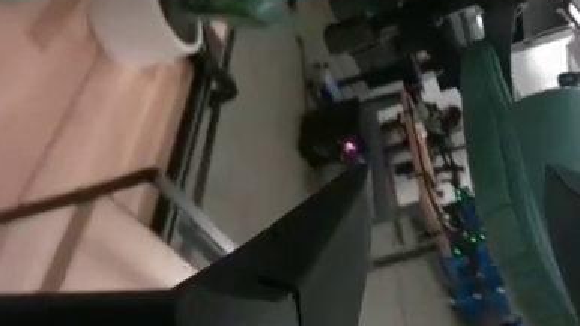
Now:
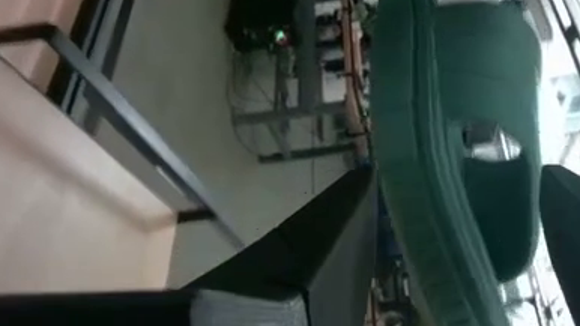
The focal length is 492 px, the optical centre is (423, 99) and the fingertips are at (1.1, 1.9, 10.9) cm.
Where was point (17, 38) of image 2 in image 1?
[127, 183]
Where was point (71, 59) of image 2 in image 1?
[170, 193]
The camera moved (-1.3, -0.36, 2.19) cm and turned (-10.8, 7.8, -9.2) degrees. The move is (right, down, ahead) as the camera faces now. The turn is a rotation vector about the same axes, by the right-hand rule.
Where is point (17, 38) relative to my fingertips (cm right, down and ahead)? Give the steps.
Match in image 1: (127, 183)
Lens distortion: small
With the camera's turn undone = (127, 183) rotated by (10.8, -7.8, 9.2) degrees = (26, 35)
Shift in x = 26 - 17 = 9 px, too small to triangulate
Depth ~ 21.2 cm
Right of the camera ~ -17.8 cm
Down from the camera ~ -2.7 cm
Offset = (right, down, depth) - fingertips = (-17.8, -2.7, 21.2) - (1.1, 1.9, 10.9) = (-18.9, -4.6, 10.3) cm
If I closed now, would that point be between the fingertips? no
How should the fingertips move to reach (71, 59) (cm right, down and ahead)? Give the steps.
Match in image 1: (170, 193)
Lens distortion: small
With the camera's turn undone = (170, 193) rotated by (10.8, -7.8, 9.2) degrees = (76, 53)
Shift in y = 53 - 59 = -6 px, too small to triangulate
Depth ~ 22.2 cm
Right of the camera ~ -16.1 cm
Down from the camera ~ -1.8 cm
Offset = (right, down, depth) - fingertips = (-16.1, -1.8, 22.2) - (1.1, 1.9, 10.9) = (-17.2, -3.7, 11.3) cm
If I closed now, would that point be between the fingertips? no
